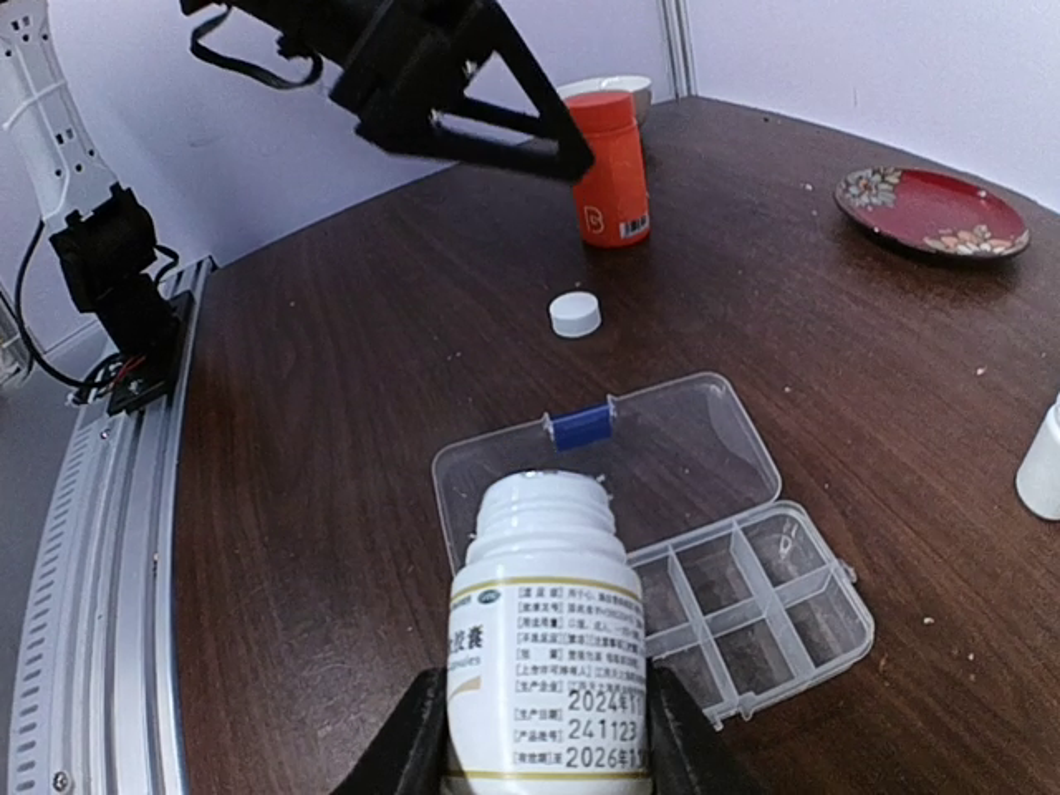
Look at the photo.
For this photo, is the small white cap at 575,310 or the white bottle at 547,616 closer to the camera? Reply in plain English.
Between the small white cap at 575,310 and the white bottle at 547,616, the one more in the foreground is the white bottle.
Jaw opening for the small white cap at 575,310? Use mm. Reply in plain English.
The real-world width of the small white cap at 575,310 is close to 28mm.
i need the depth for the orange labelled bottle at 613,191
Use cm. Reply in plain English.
Relative to the camera, the orange labelled bottle at 613,191 sits at a depth of 36.3cm.
